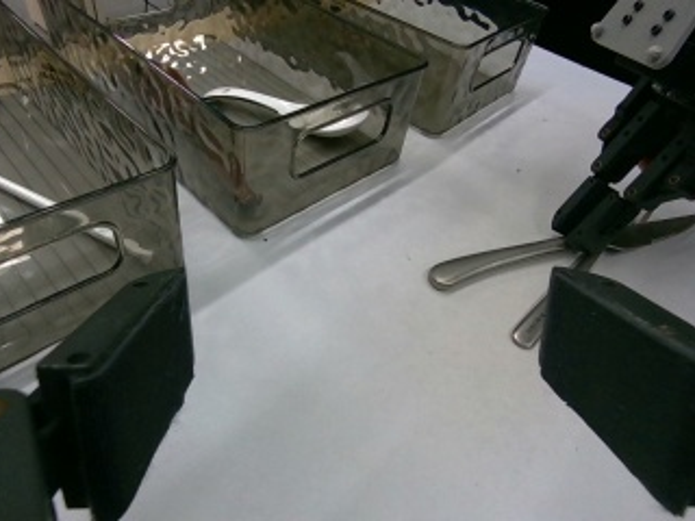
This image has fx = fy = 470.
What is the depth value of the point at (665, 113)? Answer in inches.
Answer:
About 10.9 inches from the camera.
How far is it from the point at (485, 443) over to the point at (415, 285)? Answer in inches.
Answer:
My estimate is 3.7 inches.
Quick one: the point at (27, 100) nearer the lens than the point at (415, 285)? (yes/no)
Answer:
no
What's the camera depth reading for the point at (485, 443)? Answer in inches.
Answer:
Looks like 8.5 inches.
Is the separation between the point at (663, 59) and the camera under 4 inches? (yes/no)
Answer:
no
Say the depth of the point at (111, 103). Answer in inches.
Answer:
Roughly 9.0 inches.
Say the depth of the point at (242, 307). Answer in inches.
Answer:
Its depth is about 9.7 inches.
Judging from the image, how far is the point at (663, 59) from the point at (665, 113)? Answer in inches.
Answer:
Best guess: 2.5 inches.
